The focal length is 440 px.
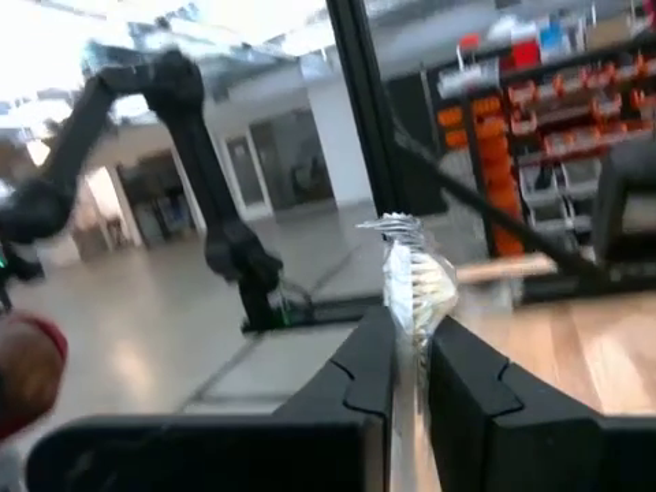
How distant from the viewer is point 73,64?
3.955 metres

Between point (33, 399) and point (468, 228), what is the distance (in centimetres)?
228.9

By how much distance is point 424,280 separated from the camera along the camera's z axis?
8.2cm

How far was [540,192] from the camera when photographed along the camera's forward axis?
1.953 m

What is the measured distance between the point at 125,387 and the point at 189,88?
2683mm

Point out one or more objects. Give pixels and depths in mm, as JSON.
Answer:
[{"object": "wrapped toothbrush", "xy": [407, 279], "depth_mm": 82}]

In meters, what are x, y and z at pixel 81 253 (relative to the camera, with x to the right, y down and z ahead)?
(-2.802, 0.085, 5.230)

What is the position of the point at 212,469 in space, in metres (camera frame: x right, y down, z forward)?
(-0.009, 0.018, 0.037)

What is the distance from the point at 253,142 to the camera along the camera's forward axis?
15.926ft

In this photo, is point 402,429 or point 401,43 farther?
point 401,43

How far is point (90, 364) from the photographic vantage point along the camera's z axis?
3369 mm

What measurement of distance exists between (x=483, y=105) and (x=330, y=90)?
2.670 meters

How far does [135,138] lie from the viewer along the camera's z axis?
4.941m

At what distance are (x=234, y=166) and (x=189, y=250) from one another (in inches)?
49.13

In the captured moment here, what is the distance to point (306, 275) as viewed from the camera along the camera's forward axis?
143.82 inches

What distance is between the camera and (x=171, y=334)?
3.515 meters

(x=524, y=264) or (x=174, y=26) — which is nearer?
(x=524, y=264)

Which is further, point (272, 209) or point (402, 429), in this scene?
point (272, 209)
